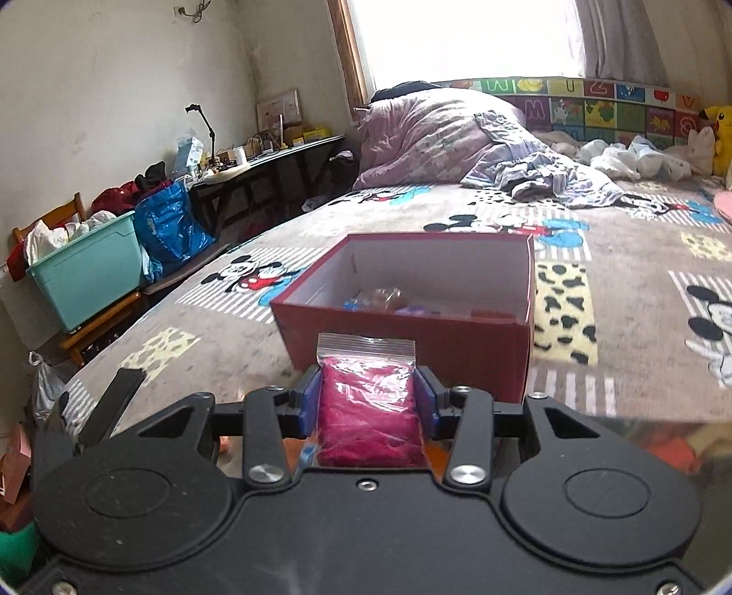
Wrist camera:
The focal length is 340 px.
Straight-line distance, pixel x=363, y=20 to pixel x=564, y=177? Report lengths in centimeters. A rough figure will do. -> 156 centimeters
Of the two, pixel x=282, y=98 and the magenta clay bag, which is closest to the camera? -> the magenta clay bag
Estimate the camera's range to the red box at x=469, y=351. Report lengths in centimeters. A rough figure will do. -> 28 centimeters
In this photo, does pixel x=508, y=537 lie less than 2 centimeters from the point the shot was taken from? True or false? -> false
